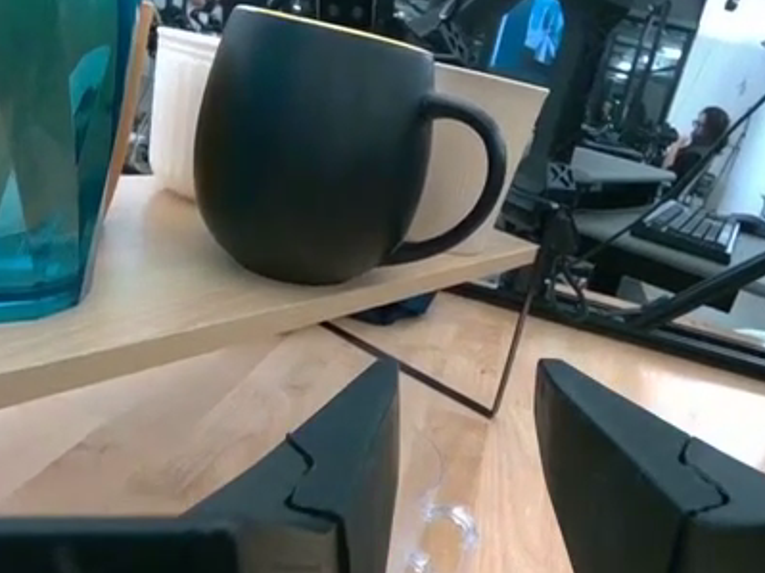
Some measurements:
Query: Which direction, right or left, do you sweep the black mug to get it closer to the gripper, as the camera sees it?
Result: right
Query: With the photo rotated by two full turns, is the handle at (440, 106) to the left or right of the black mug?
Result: right
